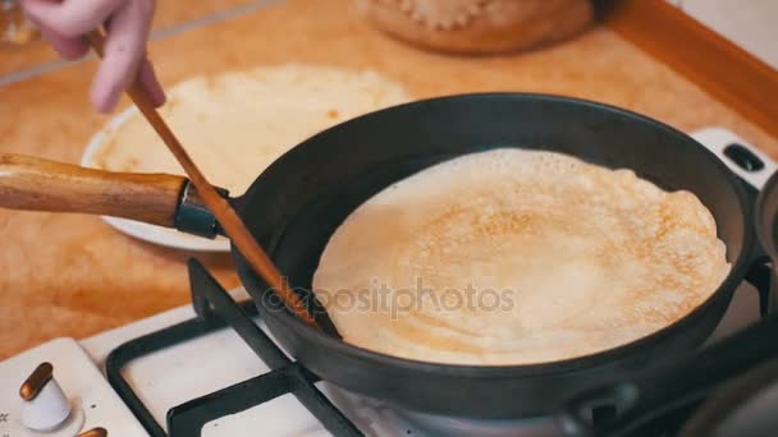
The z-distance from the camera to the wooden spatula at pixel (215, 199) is 676 mm.
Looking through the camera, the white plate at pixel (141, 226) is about 836 mm away.
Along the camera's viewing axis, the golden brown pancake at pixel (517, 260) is 753 mm out.
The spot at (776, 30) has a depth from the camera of 868 mm.
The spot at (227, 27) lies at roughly 1072 mm from the camera.
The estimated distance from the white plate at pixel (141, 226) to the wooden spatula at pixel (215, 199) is 172 mm.
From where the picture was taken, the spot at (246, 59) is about 1027 mm away.
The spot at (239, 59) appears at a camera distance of 1028 mm.
